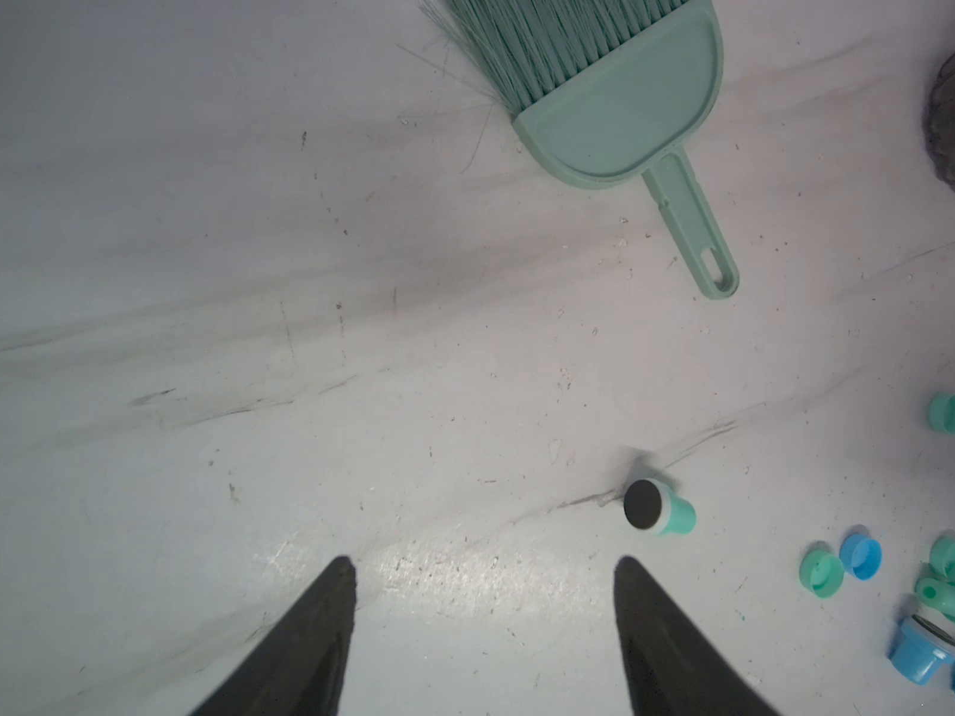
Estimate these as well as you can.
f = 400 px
Query: How far is the blue cap at 927,647 in front of your fingers, counting only the direction they point, in cm? Just the number.
Result: 9.6
Query: The blue cap at 927,647 — left of the gripper or not?
Result: No
